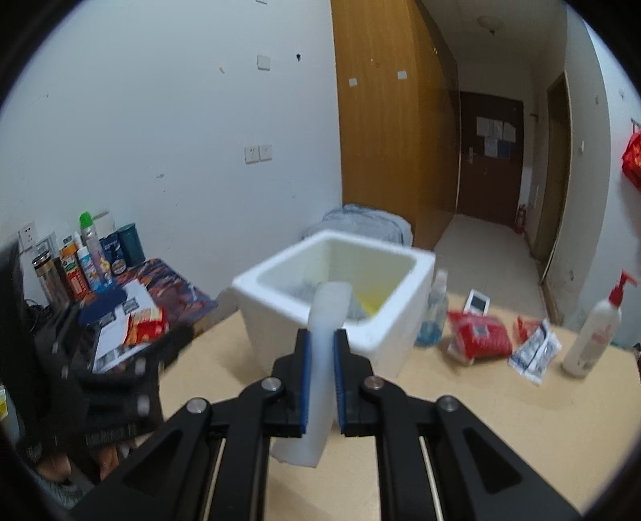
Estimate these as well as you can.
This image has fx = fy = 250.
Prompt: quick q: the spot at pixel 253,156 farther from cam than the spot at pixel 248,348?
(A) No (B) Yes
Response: B

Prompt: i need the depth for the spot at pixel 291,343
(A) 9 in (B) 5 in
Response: A

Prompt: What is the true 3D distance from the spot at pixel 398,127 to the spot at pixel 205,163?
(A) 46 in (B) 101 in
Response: A

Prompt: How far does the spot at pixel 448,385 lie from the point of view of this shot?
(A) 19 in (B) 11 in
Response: B

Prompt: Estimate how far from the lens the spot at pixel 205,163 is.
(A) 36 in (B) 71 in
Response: A

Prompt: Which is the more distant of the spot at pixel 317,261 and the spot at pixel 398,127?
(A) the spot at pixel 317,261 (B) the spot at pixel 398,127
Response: B

